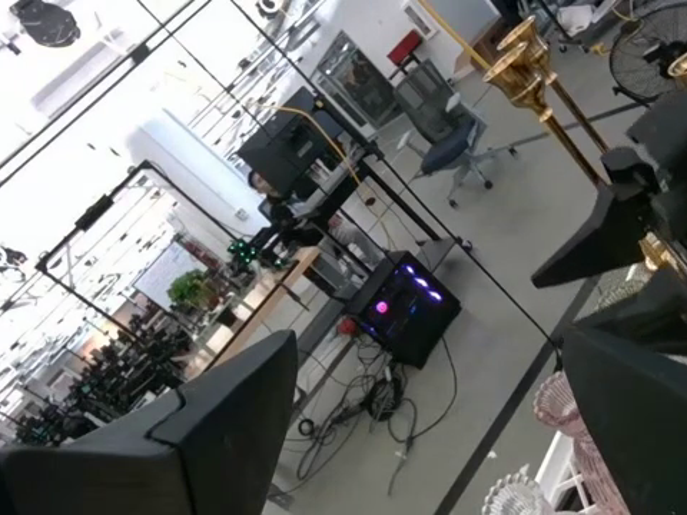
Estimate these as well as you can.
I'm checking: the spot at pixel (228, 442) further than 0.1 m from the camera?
no
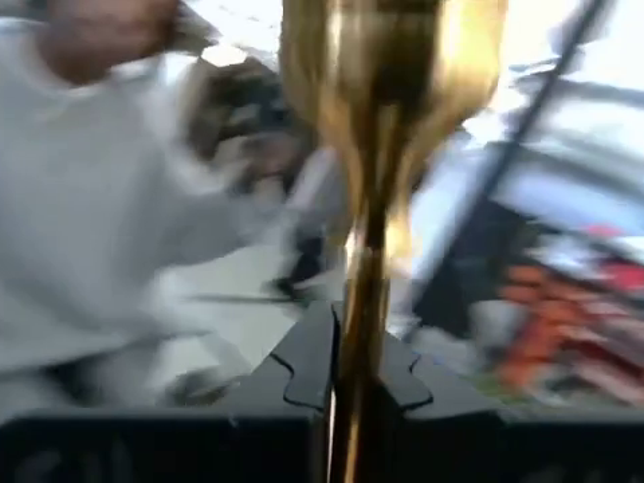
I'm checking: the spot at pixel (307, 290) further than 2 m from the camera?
no
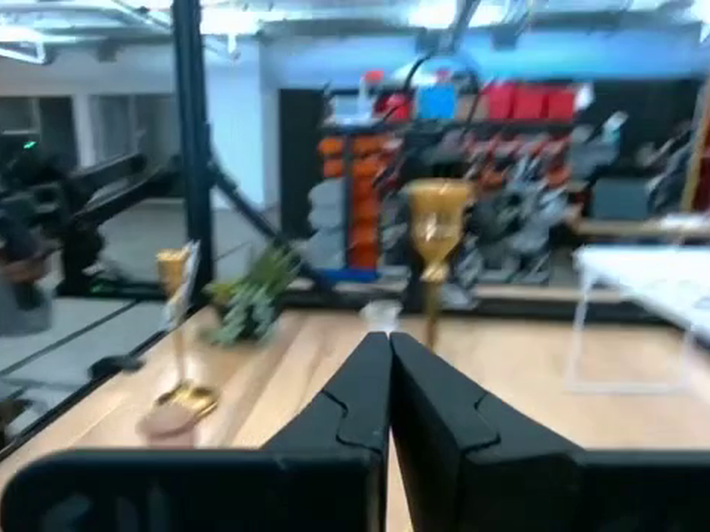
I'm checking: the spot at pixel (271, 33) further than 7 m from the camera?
no
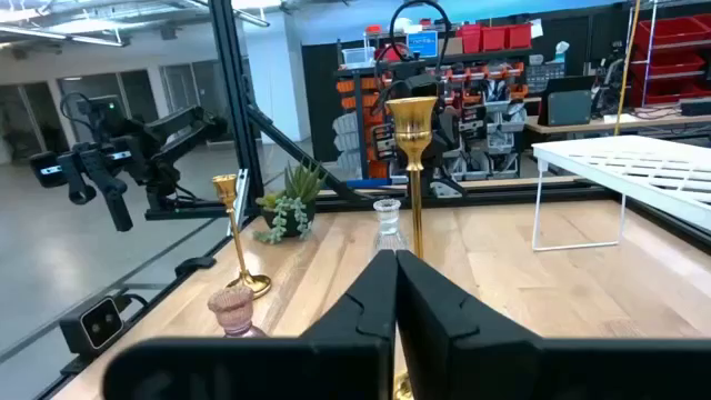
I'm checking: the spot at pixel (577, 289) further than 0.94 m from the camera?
no
